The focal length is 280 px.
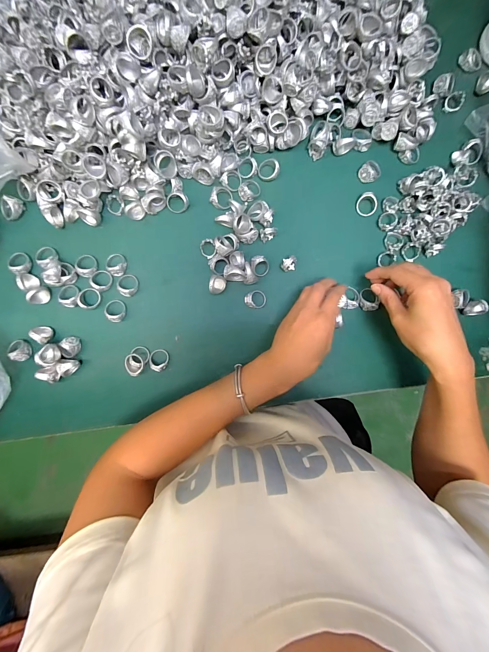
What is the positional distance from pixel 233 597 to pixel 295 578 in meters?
0.038

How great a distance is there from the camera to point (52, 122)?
0.962 feet

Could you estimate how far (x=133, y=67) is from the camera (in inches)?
11.57

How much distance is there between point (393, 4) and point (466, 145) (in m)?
0.189

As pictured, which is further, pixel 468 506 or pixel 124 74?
pixel 124 74

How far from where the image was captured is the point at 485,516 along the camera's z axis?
23.9 cm

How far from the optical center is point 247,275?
1.156 feet

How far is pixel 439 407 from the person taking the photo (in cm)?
29.5

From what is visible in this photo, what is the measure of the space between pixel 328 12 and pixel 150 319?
0.422 meters

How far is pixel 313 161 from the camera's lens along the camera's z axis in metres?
0.372

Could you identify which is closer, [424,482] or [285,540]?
[285,540]

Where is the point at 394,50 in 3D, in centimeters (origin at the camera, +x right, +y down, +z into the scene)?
(18.5, -33.9, 34.1)

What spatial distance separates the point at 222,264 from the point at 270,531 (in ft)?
0.934

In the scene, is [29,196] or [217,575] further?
[29,196]

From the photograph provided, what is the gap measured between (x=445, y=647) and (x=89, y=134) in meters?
0.505

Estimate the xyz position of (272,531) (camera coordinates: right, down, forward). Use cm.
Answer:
(1.8, 13.7, 18.5)

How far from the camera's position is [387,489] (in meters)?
0.207

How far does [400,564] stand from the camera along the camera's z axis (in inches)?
6.76

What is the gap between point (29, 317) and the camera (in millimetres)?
364

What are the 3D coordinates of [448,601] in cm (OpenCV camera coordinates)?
(11.8, 15.9, 16.0)

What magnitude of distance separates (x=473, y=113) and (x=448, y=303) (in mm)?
302

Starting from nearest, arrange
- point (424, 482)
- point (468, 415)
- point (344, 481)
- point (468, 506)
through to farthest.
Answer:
1. point (344, 481)
2. point (468, 506)
3. point (468, 415)
4. point (424, 482)

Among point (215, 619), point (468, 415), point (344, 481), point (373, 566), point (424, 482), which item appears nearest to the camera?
point (215, 619)
